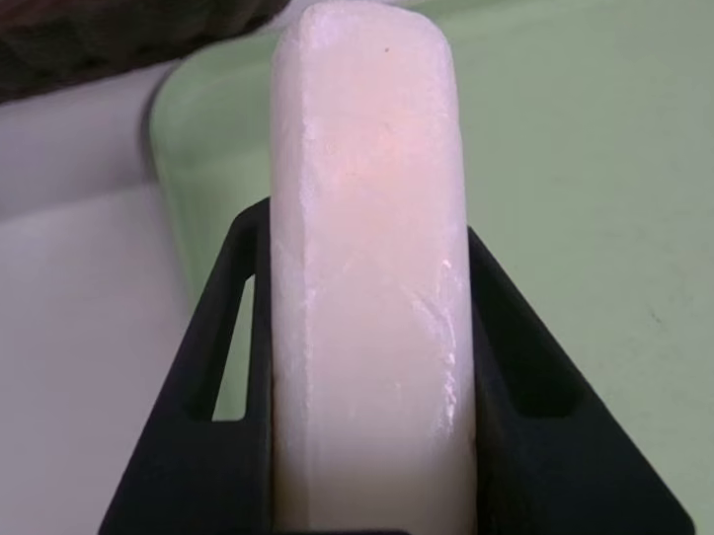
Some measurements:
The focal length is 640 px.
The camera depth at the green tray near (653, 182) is 0.252 metres.
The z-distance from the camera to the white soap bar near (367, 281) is 0.091 metres.
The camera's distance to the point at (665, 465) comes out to 0.226 metres.
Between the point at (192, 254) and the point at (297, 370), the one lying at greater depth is the point at (192, 254).
